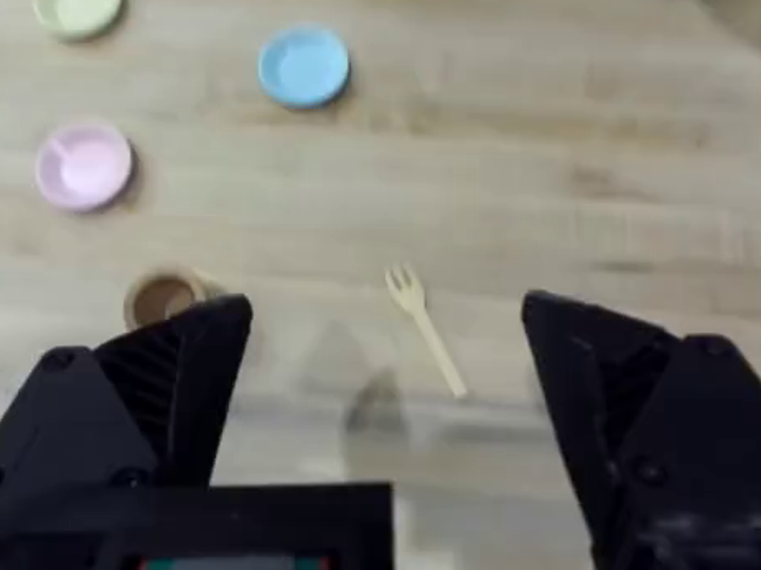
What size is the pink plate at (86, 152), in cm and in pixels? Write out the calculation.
Actual span ≈ 8.0 cm
Edge pixels: (37, 167), (130, 167)
Span in pixels = 130 - 37 = 93 px
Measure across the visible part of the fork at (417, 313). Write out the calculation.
Actual span ≈ 11.3 cm
Edge pixels: (394, 266), (460, 397)
Span in pixels = √((460 - 394)² + (397 - 266)²) = 147 px
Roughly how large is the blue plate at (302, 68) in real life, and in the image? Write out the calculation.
Actual span ≈ 7.7 cm
Edge pixels: (259, 67), (348, 67)
Span in pixels = 348 - 259 = 89 px
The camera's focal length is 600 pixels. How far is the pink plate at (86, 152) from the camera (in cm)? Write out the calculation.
Depth = focal length × actual span / span in pixels = 600 × 8.0 / 93 = 51.6 cm
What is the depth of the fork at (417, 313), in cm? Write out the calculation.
Depth = focal length × actual span / span in pixels = 600 × 11.3 / 147 = 46.1 cm
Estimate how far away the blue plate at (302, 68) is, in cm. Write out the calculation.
Depth = focal length × actual span / span in pixels = 600 × 7.7 / 89 = 51.9 cm
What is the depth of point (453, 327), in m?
0.47
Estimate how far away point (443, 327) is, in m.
0.47
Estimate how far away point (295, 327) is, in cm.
46.8
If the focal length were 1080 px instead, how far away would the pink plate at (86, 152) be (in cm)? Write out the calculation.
Depth = focal length × actual span / span in pixels = 1080 × 8.0 / 93 = 92.9 cm
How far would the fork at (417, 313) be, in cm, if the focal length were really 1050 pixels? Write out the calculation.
Depth = focal length × actual span / span in pixels = 1050 × 11.3 / 147 = 80.7 cm
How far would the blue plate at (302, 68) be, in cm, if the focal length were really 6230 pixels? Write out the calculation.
Depth = focal length × actual span / span in pixels = 6230 × 7.7 / 89 = 539.0 cm
